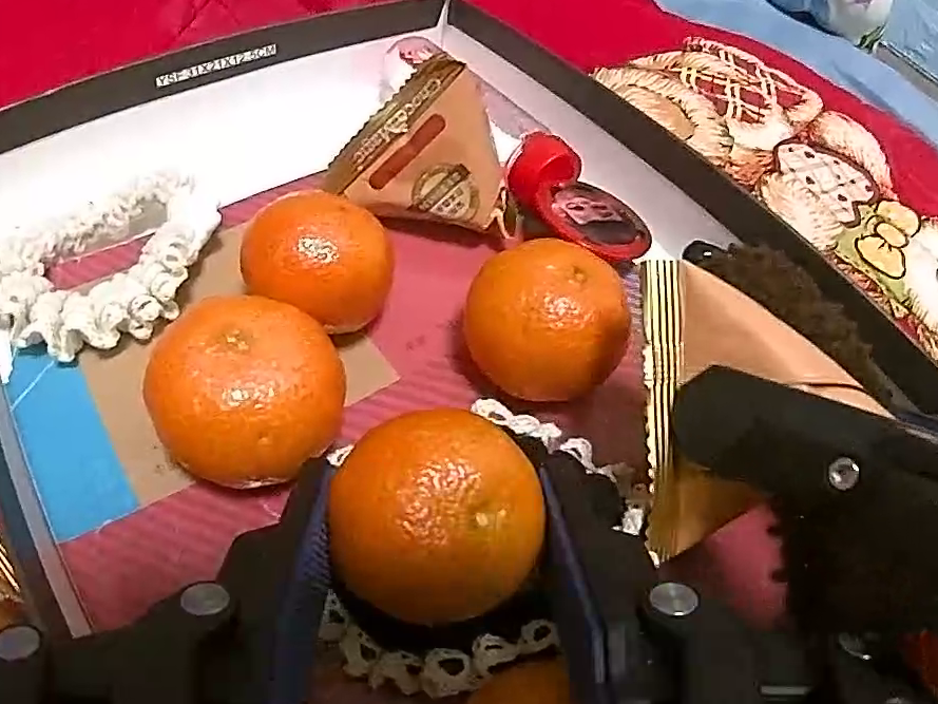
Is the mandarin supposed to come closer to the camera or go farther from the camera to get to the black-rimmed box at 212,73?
farther

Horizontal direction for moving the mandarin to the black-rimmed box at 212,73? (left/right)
left

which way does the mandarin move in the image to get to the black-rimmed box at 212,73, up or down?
up

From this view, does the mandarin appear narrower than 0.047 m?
yes

